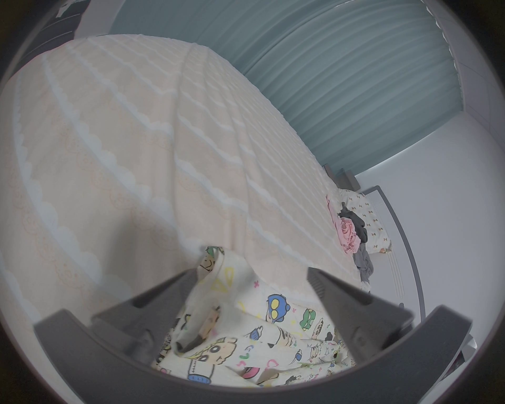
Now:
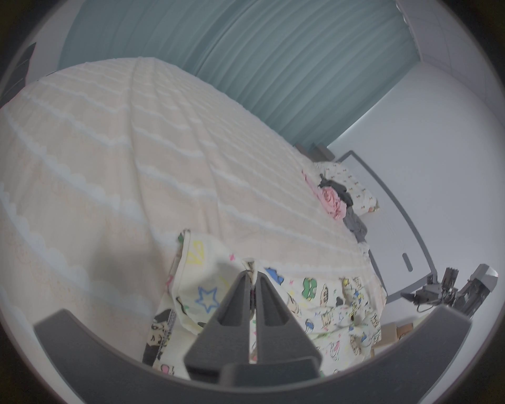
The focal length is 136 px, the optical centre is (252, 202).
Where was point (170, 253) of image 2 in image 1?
[191, 260]
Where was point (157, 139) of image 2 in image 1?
[199, 134]
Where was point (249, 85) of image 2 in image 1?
[293, 96]
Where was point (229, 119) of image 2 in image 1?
[270, 128]
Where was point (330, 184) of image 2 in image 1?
[350, 216]
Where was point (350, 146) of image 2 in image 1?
[378, 181]
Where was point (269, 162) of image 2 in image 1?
[299, 181]
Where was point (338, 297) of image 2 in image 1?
[329, 333]
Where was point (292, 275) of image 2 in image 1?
[296, 304]
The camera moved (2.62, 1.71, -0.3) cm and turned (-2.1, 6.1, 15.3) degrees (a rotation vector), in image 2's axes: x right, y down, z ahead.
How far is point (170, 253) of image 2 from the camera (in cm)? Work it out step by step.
In image 1: (191, 260)
Lens distortion: too large to triangulate
Estimated depth ≈ 11.9 cm
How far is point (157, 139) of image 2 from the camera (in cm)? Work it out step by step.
In image 1: (199, 134)
Lens distortion: too large to triangulate
Estimated depth ≈ 18.9 cm
